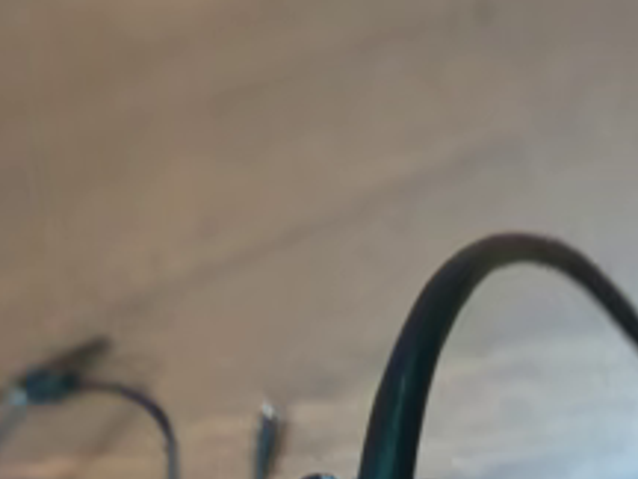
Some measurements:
Answer this for the image: the spot at (231, 335) closer to the camera than the spot at (13, 243)? Return a boolean.
true

Please compute the straight-line distance between the spot at (45, 146) and the spot at (196, 400). Report lengths in millimeters. Leave out the unit.
224

Roughly how far is the spot at (131, 323) from the spot at (231, 335) in the actual scene in millimeters? Leave out the unit.
68

So how far is the spot at (358, 137) from the spot at (13, 243) in millimeters? Leave out the unit.
241

How far does the spot at (196, 400) lie from the point of view of this shot in millimeters? Leave out the unit.
537

Depth to the spot at (48, 229), please. Report lengths in millimeters. Leave out the unit.
627

